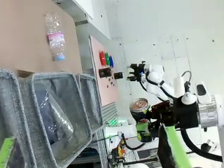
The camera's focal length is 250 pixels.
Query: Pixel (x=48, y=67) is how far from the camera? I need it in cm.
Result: The depth is 82.6 centimeters.
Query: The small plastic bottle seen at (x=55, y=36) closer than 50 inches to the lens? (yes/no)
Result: yes
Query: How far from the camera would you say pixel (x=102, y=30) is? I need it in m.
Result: Roughly 2.747 meters from the viewpoint.
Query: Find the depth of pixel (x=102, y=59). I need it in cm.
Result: Looks like 243.1 centimeters.
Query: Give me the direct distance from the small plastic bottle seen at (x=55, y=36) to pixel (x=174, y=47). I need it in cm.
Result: It comes to 313.2 centimeters.
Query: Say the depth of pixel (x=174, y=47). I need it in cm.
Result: 373.7 centimeters from the camera.
